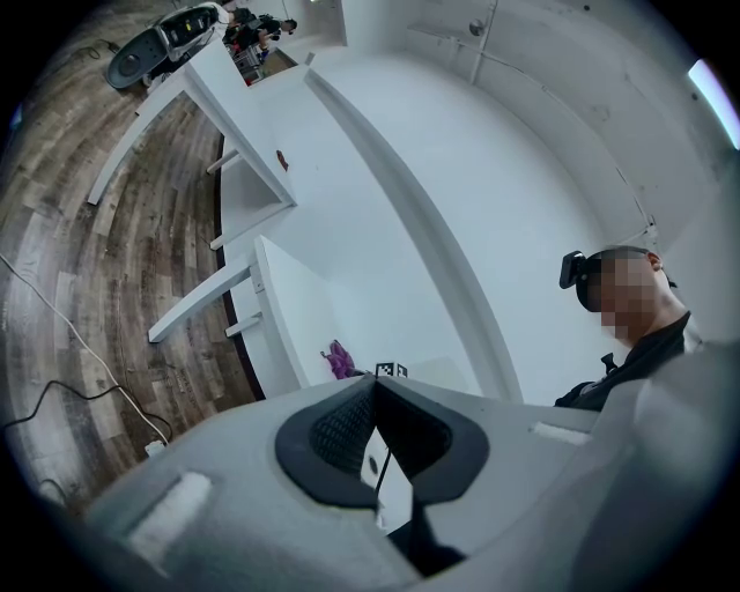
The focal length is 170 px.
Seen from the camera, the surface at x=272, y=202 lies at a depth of 1.02 m.
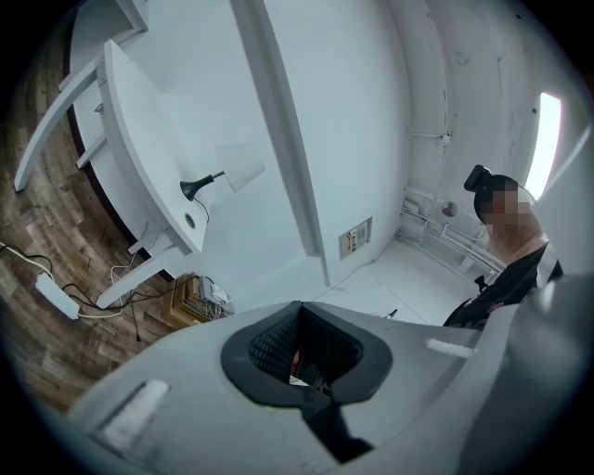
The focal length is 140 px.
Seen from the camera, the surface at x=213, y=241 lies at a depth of 0.98 m.
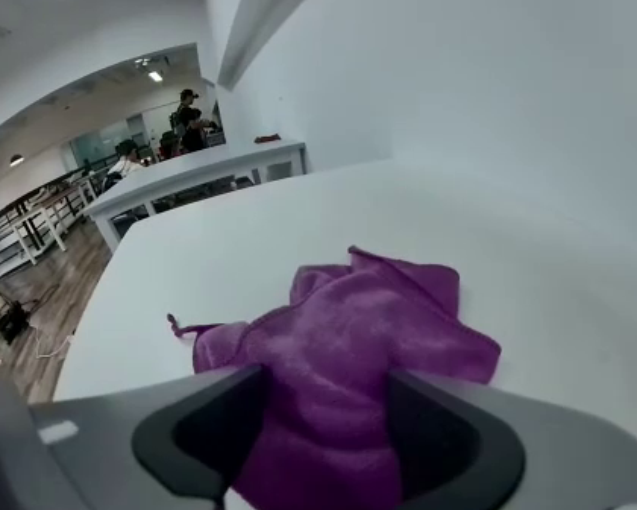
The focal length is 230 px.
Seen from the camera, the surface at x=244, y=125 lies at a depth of 2.04 m.
